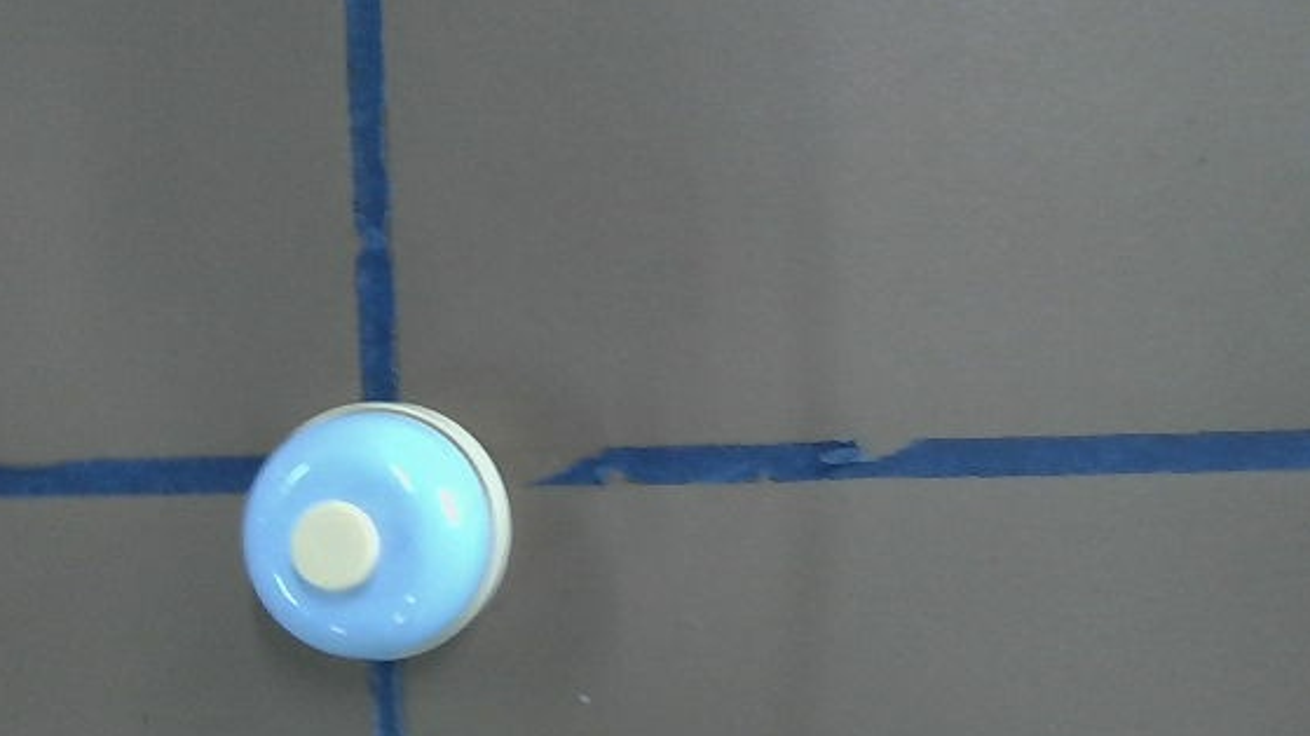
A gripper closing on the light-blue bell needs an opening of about 0.063 m.
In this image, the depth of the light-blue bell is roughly 0.246 m.
